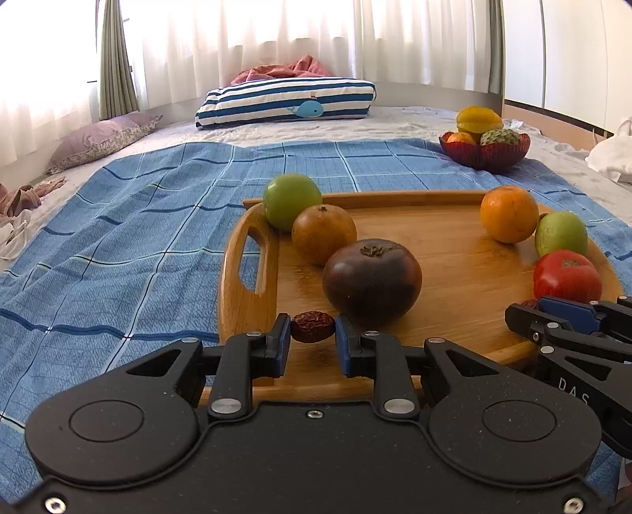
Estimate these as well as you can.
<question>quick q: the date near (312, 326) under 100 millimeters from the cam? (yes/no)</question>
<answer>No</answer>
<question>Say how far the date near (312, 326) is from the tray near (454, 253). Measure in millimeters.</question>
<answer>~174 millimeters</answer>
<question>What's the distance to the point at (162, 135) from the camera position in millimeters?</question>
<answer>~1145 millimeters</answer>
